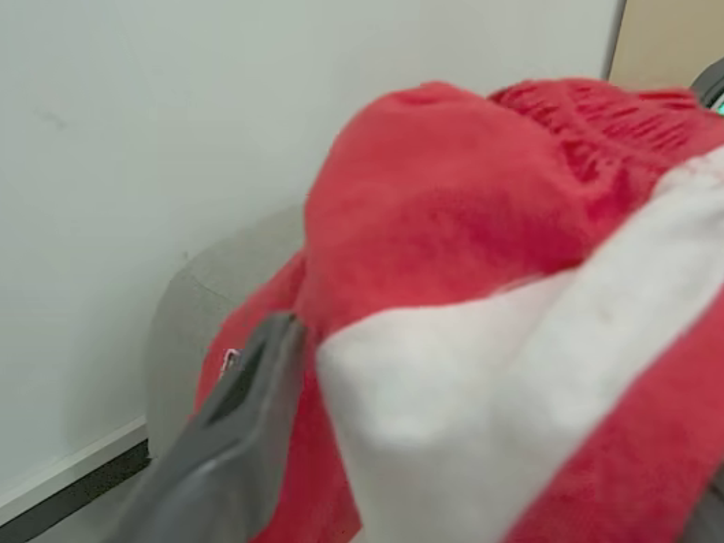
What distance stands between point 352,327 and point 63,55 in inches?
23.58

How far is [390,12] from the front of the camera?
940mm

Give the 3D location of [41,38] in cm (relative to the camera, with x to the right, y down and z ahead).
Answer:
(-26.9, -19.7, 58.6)

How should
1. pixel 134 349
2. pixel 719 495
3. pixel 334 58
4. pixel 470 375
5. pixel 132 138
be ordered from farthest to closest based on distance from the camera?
1. pixel 334 58
2. pixel 134 349
3. pixel 132 138
4. pixel 470 375
5. pixel 719 495

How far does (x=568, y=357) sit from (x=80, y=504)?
81.3cm

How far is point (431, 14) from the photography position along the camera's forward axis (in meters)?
1.01

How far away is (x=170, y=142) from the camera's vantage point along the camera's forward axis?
723 millimetres

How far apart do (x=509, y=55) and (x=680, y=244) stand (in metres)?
1.26

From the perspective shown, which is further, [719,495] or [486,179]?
[486,179]

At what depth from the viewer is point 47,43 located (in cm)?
59.1

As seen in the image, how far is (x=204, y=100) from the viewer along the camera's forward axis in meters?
0.74

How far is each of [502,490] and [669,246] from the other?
0.131ft

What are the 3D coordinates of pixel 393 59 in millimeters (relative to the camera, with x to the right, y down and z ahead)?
(48, -311, 982)

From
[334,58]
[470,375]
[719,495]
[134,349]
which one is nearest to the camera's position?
[719,495]

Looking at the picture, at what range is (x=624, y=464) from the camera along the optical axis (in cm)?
7.5

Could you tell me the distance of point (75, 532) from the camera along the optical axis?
754 mm

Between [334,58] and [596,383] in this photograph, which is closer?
[596,383]

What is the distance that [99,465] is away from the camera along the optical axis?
2.558 feet

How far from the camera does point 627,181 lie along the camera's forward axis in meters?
0.10

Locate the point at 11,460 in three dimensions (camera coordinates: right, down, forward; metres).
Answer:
(-0.352, 0.191, 0.696)

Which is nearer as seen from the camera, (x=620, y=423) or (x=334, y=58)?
(x=620, y=423)

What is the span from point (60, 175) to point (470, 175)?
2.001 feet

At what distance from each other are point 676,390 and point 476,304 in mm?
32
